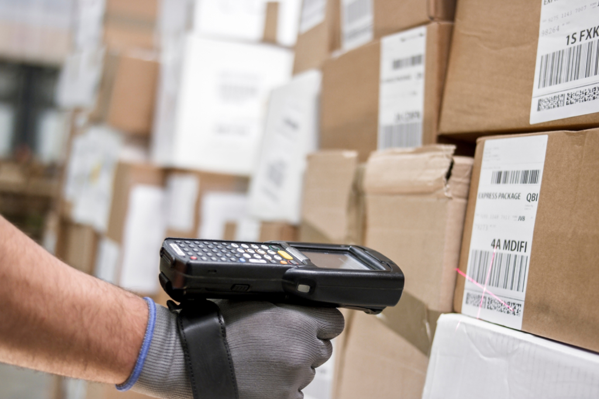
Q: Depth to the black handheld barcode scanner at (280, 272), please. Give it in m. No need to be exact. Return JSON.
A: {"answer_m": 0.62}
